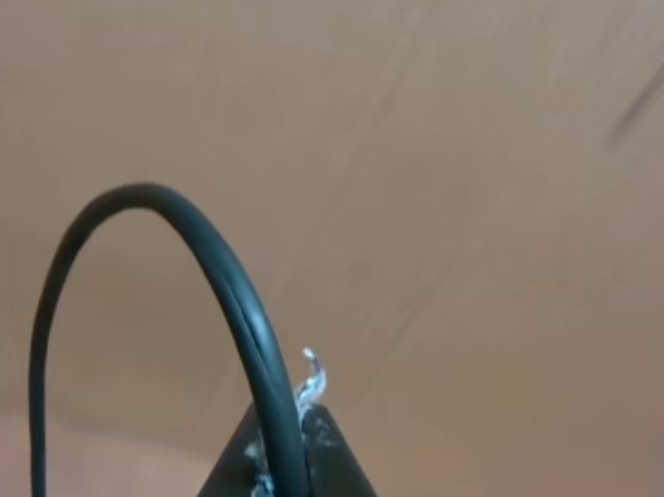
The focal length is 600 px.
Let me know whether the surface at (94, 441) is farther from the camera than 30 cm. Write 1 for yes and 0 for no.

1

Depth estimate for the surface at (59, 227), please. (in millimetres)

515 mm

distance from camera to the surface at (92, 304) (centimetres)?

57.0 cm

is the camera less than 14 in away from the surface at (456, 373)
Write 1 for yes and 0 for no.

0

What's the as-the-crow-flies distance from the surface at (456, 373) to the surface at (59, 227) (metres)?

0.420 m

